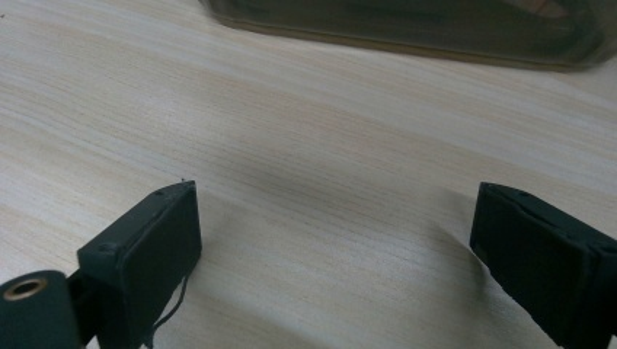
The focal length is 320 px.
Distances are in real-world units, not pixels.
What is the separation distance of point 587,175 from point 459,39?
77mm

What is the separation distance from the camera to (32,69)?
0.447 feet

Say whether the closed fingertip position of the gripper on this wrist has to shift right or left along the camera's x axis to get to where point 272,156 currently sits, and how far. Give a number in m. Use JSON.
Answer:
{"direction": "left", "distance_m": 0.022}

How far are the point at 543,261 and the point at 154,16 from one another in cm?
18.0

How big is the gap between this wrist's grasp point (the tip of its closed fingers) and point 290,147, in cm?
2.4

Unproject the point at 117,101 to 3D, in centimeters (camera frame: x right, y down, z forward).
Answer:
(-7.9, -3.0, 13.0)

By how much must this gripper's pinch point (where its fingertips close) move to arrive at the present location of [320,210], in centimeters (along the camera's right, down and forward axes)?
(-0.4, 0.6, -0.4)

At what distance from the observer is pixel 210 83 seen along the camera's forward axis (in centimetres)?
13.5

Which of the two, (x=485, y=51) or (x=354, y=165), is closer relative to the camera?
(x=354, y=165)

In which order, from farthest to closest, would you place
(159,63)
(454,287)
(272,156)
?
(159,63), (272,156), (454,287)

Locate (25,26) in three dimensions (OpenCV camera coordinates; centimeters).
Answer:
(-13.3, -7.0, 14.9)

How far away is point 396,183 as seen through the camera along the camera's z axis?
114mm

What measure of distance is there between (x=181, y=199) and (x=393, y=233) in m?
0.067

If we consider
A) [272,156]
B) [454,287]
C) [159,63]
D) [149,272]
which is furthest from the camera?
[159,63]

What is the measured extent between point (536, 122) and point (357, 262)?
0.095m

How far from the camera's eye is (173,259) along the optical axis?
7.2 centimetres

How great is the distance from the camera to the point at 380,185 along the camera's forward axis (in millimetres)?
113

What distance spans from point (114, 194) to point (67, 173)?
21 millimetres

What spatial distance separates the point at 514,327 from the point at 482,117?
78 millimetres

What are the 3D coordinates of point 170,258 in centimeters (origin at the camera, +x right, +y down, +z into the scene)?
(-3.1, 1.9, 7.0)

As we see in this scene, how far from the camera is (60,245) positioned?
0.333 ft

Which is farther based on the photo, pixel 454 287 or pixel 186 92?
pixel 186 92

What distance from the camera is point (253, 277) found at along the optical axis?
0.098 metres

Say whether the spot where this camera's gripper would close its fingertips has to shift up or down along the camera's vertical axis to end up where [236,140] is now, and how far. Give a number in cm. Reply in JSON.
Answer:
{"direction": "up", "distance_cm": 2.0}

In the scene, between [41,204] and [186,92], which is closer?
[41,204]

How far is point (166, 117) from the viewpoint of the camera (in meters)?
0.126

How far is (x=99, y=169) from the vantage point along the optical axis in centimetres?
11.5
